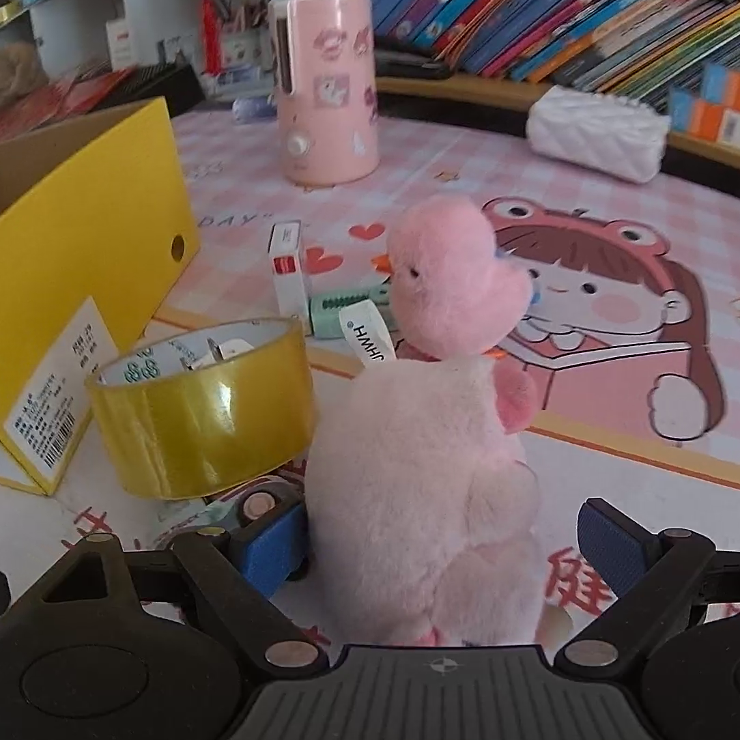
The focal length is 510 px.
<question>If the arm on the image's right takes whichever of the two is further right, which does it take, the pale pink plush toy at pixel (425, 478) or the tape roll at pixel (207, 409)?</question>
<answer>the pale pink plush toy</answer>
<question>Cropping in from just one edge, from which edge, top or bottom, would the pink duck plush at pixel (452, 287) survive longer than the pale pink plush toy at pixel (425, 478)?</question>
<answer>bottom</answer>
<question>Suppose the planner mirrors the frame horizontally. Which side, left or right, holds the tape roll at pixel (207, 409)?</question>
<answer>right</answer>
